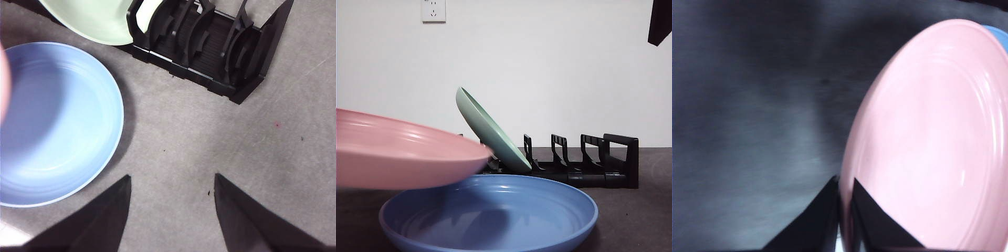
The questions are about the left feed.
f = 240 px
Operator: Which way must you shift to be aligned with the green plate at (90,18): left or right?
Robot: From what I can see, left.
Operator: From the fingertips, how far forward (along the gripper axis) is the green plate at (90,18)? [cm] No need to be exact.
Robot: 21 cm or so.
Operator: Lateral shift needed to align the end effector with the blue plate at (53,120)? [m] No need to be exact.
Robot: 0.15 m left, more or less.
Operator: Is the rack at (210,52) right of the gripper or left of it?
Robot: From what I can see, right.
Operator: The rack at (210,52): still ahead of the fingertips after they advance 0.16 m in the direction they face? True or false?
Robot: true
